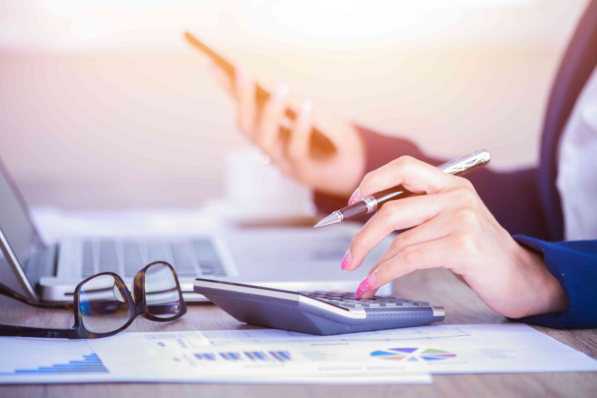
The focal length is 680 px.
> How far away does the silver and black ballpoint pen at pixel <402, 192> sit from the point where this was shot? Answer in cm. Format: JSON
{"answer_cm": 51.2}
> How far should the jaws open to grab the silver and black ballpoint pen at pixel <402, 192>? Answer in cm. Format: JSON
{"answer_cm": 0.9}
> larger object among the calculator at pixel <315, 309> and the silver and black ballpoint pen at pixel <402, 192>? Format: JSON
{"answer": "calculator"}
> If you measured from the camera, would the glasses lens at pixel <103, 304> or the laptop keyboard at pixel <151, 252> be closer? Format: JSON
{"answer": "glasses lens"}
